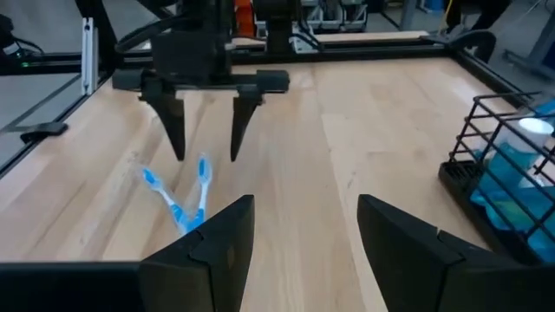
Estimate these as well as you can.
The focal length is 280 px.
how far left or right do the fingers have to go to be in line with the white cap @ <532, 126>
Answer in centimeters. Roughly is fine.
19 cm right
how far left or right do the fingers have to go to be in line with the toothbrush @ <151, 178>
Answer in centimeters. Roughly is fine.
16 cm left
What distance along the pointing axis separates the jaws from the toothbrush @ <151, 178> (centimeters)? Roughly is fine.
21 cm
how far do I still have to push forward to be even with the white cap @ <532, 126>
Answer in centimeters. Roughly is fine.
12 cm
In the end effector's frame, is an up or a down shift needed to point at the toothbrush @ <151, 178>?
down
